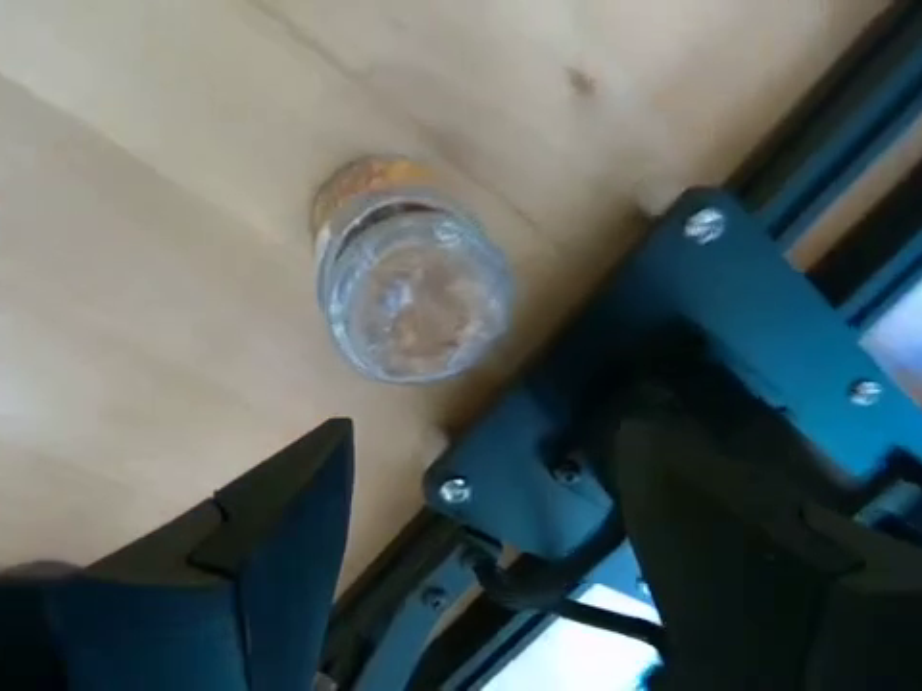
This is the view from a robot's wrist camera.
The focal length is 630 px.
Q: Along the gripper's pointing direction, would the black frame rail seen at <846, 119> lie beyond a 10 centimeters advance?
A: No.
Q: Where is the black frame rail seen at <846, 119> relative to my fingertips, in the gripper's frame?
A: Right by 10.2 centimeters, up by 5.3 centimeters, forward by 8.4 centimeters.
